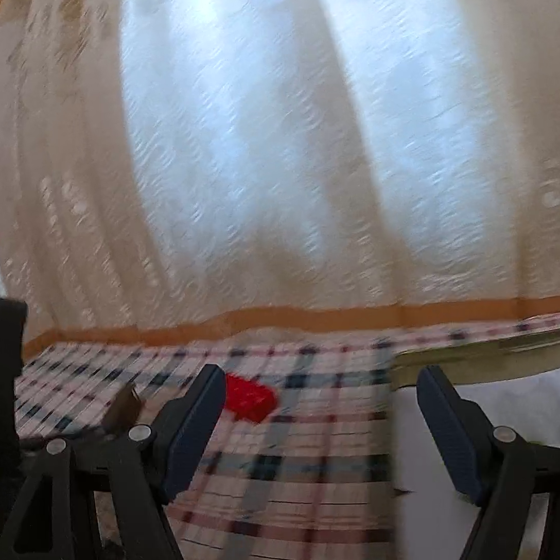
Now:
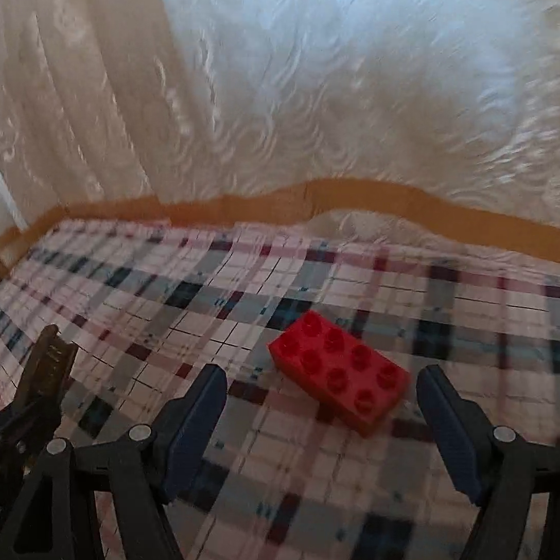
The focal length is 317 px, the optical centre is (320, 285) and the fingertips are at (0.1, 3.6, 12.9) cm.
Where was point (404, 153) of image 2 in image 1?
[278, 287]
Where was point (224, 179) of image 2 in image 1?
[179, 314]
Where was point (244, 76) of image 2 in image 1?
[187, 252]
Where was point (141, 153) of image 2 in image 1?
[126, 296]
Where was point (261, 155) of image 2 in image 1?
[200, 298]
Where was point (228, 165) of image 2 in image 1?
[181, 305]
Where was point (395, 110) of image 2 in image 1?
[269, 263]
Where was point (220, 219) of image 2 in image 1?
[178, 340]
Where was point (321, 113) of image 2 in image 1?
[230, 270]
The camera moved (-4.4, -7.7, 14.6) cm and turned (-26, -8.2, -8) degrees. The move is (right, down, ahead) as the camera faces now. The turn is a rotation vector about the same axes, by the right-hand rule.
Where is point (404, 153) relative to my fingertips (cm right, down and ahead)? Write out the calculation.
Same point in image 1: (278, 287)
Lens distortion: too large to triangulate
Estimated depth ~ 19.6 cm
Right of the camera ~ 5.7 cm
Down from the camera ~ -8.9 cm
Offset = (right, down, depth) - fingertips = (5.7, -8.9, 19.6) - (0.1, 3.6, 12.9) = (5.6, -12.5, 6.7) cm
Is that point where the fingertips would close? no
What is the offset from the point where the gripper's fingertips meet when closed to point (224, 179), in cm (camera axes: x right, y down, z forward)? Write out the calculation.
Same point in image 1: (179, 314)
Lens distortion: too large to triangulate
Estimated depth ~ 22.9 cm
Right of the camera ~ -7.5 cm
Down from the camera ~ -8.2 cm
Offset = (right, down, depth) - fingertips = (-7.5, -8.2, 22.9) - (0.1, 3.6, 12.9) = (-7.6, -11.8, 10.0) cm
Is that point where the fingertips would close? no
